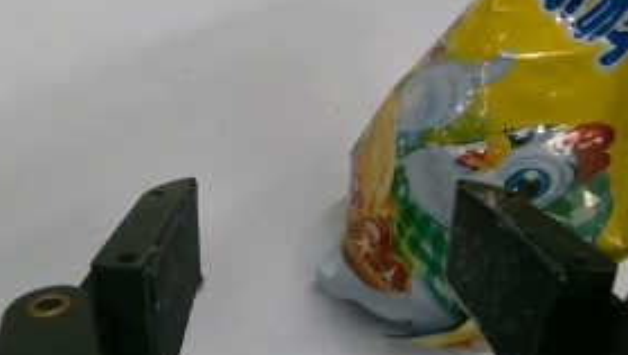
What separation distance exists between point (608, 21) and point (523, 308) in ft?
0.28

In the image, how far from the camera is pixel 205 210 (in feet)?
0.64

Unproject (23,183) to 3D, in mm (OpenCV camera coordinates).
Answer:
(-113, 2, 181)

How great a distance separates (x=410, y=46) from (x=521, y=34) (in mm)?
164

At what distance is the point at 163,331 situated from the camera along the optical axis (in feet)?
0.25

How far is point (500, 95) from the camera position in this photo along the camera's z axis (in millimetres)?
134

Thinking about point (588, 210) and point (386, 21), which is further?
point (386, 21)

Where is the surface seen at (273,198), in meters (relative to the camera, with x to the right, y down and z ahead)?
(-0.018, 0.009, 0.206)

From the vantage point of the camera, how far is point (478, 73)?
0.14 meters

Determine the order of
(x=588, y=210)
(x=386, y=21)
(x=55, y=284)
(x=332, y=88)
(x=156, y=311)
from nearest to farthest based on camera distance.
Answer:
(x=156, y=311), (x=588, y=210), (x=55, y=284), (x=332, y=88), (x=386, y=21)

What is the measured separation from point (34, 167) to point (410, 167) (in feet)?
0.47

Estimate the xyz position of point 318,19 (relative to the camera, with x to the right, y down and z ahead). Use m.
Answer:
(0.002, -0.091, 0.288)

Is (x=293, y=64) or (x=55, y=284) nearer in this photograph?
(x=55, y=284)

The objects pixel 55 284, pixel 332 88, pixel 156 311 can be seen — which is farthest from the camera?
pixel 332 88

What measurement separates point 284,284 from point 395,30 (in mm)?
183

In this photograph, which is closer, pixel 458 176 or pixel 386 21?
pixel 458 176

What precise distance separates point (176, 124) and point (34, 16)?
0.312 feet

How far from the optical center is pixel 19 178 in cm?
18.1

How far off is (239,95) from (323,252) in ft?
0.29

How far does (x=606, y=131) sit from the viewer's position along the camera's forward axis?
4.94 inches

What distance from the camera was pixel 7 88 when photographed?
20.5cm

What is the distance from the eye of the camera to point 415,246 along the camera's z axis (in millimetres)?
143

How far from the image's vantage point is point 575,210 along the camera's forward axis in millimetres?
119
